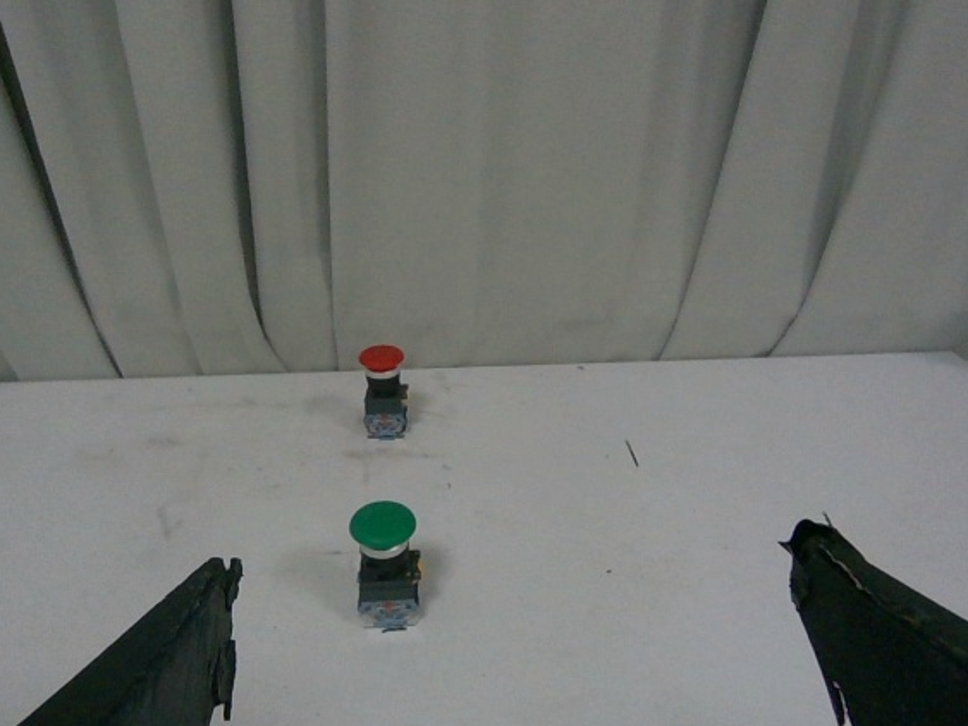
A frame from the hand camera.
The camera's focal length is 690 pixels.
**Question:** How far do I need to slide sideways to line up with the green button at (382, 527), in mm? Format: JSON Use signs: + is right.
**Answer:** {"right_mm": -36}

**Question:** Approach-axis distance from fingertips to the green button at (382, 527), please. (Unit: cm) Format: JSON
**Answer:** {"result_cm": 23.0}

